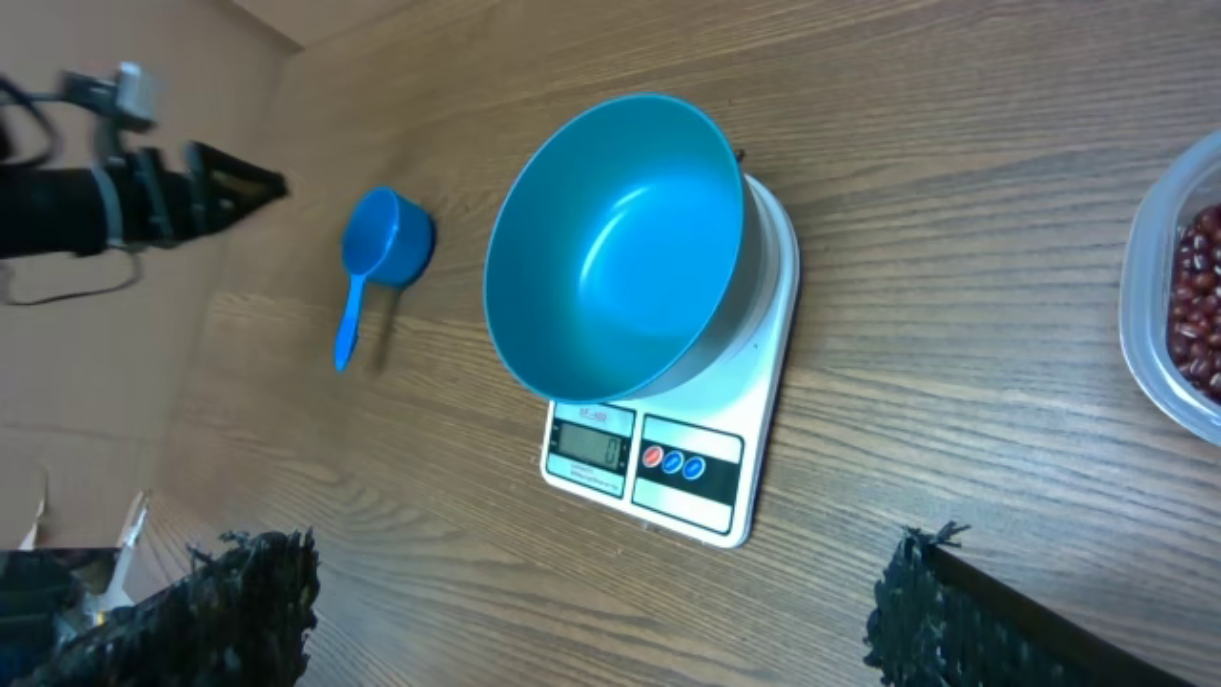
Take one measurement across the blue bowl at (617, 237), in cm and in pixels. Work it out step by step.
Physical size ≈ 16.5 cm
Edge pixels: (542, 393), (687, 103)
Size in the image = √((687 − 542)² + (393 − 103)²) = 324 px
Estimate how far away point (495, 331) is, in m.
0.352
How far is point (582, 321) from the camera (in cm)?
39.0
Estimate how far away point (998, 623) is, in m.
0.069
